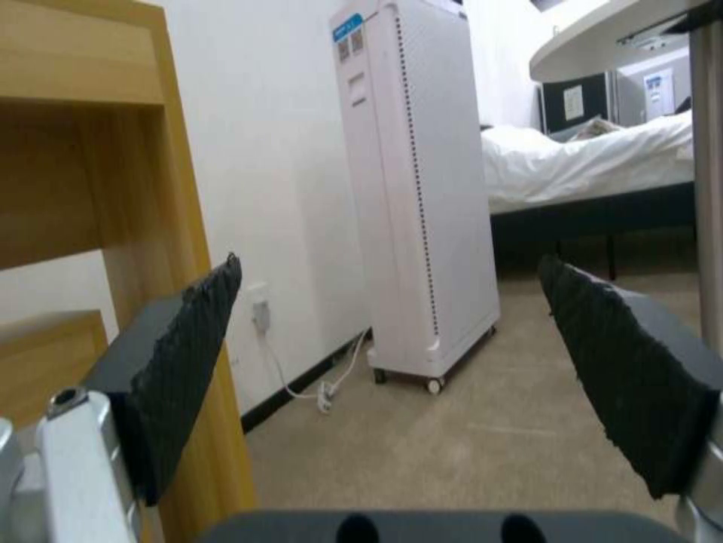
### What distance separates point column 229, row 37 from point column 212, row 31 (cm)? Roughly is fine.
Straight line: 7 centimeters.

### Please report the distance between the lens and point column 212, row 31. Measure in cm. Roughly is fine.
131 centimeters.

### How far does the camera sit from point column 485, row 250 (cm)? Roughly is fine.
I'd estimate 158 centimeters.

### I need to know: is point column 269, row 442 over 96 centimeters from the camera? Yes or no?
yes

